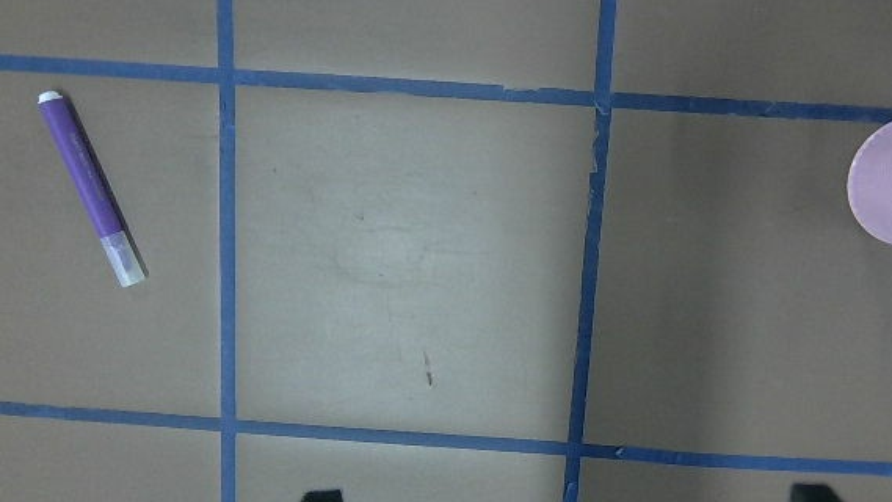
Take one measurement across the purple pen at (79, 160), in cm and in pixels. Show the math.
True span ≈ 13.4 cm
Opposite edges: (47, 91), (136, 283)
Span in pixels = √((136 - 47)² + (283 - 91)²) = 212 px
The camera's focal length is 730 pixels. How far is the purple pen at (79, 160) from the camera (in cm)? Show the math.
Depth = focal length × true span / span in pixels = 730 × 13.4 / 212 = 46.1 cm
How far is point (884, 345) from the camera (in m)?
0.482
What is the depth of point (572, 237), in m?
0.476
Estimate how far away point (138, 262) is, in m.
0.487
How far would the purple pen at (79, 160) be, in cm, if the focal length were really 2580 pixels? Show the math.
Depth = focal length × true span / span in pixels = 2580 × 13.4 / 212 = 163.1 cm
